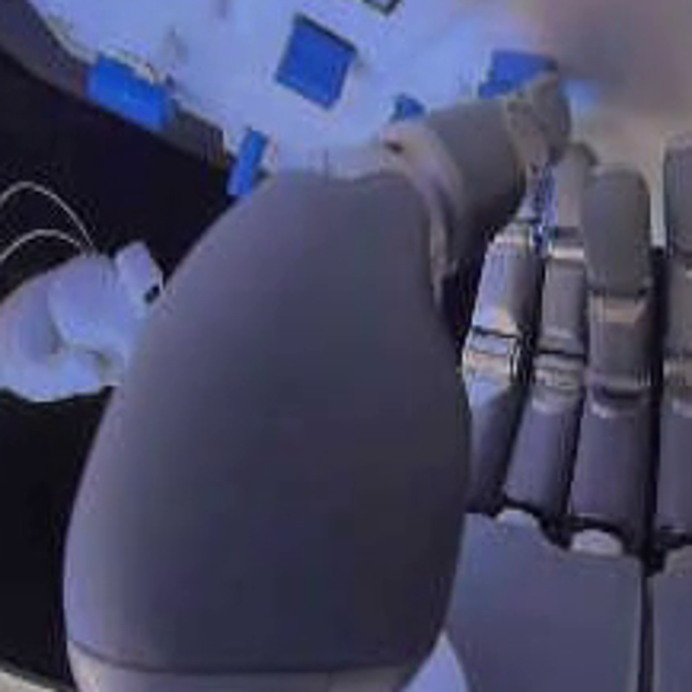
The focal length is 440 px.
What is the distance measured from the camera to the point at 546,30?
0.308 feet

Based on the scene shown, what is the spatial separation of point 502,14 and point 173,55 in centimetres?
19.5

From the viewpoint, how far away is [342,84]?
0.130 m

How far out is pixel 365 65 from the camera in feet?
0.443

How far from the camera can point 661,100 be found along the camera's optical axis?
93 mm

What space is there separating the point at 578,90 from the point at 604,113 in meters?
0.012

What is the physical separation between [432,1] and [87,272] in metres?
0.405

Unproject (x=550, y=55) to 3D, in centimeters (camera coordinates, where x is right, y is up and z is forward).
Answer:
(5.7, 6.5, 10.2)

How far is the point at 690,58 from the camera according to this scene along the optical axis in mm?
75

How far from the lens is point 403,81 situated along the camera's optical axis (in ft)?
0.493

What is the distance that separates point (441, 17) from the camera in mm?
97

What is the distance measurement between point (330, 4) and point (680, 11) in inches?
3.77

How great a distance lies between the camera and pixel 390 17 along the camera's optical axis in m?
0.106

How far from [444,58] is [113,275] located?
1.214ft

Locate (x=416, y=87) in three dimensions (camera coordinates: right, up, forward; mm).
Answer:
(25, 78, 150)

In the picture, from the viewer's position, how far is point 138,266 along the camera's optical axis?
1.282 ft

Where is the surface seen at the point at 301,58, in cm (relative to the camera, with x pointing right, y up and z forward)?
(-1.6, 7.2, 12.6)
